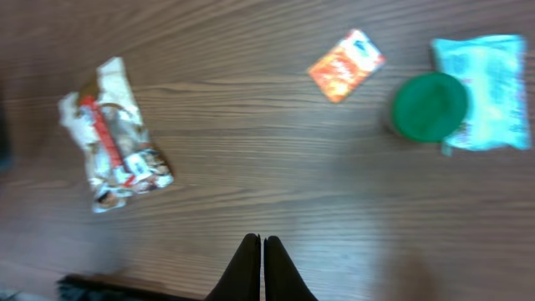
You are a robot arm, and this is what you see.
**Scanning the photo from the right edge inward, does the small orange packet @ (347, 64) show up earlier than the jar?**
no

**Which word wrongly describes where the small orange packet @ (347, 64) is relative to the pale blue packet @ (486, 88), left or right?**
right

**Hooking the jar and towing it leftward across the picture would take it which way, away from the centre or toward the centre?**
toward the centre

